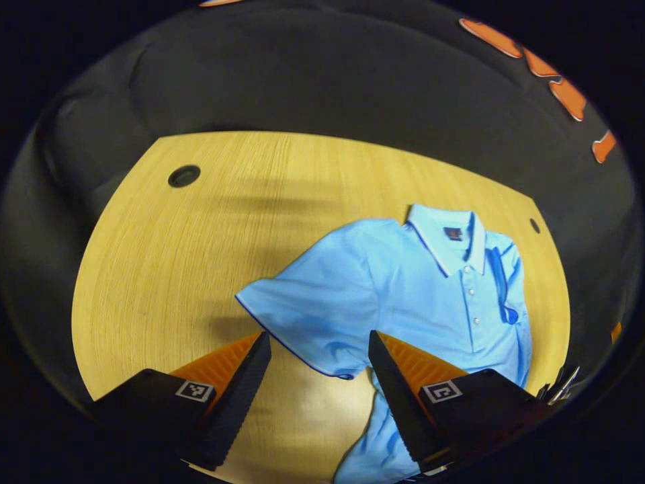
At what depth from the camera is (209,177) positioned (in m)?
0.277

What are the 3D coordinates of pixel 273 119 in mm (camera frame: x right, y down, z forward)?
(-87, -253, 324)

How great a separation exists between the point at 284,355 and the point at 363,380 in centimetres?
8.5

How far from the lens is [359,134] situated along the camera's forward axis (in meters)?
0.358

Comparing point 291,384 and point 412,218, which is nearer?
point 291,384

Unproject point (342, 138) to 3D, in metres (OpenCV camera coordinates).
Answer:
(0.039, -0.229, 0.372)

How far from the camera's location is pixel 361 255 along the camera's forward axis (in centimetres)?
24.5

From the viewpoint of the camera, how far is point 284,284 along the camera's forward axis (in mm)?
212

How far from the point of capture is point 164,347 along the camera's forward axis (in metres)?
0.147

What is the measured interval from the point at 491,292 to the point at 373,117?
381mm

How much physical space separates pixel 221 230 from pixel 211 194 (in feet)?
0.240

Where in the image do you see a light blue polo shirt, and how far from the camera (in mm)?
(420, 296), 234 mm

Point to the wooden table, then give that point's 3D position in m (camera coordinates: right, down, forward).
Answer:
(172, 269), at (-0.166, 0.033, 0.195)

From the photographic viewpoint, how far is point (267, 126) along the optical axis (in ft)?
1.120

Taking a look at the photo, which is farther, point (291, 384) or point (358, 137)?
point (358, 137)

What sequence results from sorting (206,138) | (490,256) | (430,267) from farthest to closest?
(206,138) → (490,256) → (430,267)

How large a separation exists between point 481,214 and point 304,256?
0.367 meters

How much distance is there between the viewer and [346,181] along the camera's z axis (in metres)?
0.313

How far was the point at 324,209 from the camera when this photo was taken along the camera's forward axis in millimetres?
275
